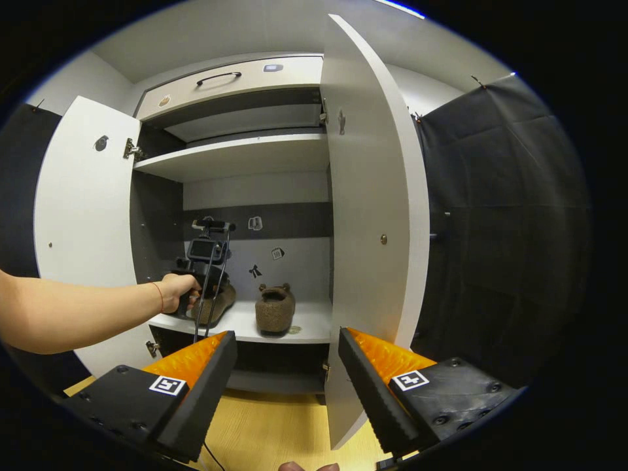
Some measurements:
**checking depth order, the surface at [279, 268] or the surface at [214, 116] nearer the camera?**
It looks like the surface at [214, 116] is nearer.

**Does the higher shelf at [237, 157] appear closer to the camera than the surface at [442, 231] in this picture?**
yes

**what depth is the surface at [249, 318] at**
0.483 m from the camera.

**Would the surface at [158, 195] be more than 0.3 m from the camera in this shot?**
yes

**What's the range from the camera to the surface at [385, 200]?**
It's roughly 0.147 m from the lens.

